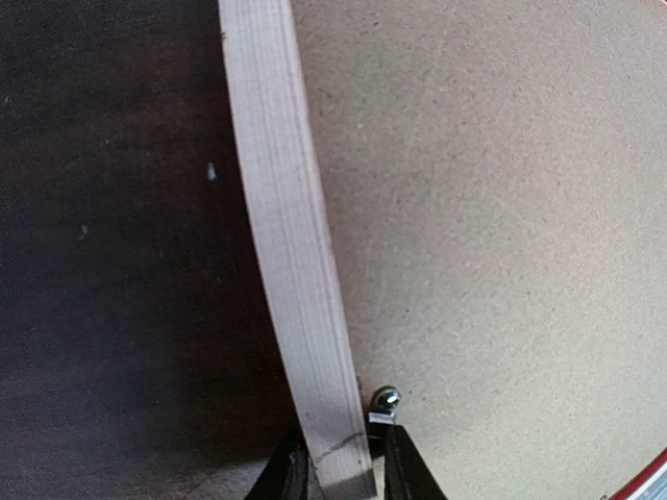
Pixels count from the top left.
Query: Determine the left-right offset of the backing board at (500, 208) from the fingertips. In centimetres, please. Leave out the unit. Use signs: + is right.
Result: 4.1
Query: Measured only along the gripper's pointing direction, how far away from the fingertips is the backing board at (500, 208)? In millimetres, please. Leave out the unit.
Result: 21
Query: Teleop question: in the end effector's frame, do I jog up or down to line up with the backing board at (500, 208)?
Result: up
